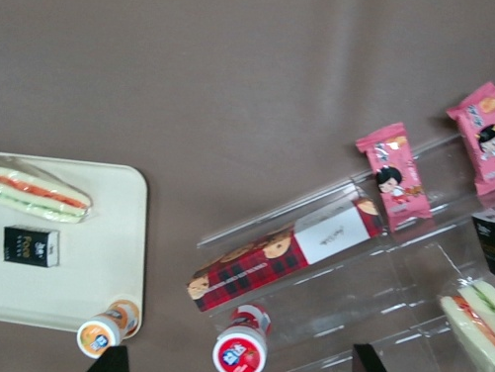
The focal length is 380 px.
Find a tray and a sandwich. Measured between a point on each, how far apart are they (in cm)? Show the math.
Tray: pixel (102, 248), depth ≈ 57.4 cm
Sandwich: pixel (8, 181), depth ≈ 53.5 cm
Gap across the image ≈ 15.3 cm
Depth gap = 57.4 - 53.5 = 3.9 cm
Distance = √(gap across the image² + depth gap²) = √(15.3² + 3.9²) = 15.8 cm
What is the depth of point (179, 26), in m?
0.52
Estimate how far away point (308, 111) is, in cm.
51.3
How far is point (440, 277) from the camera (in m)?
0.51
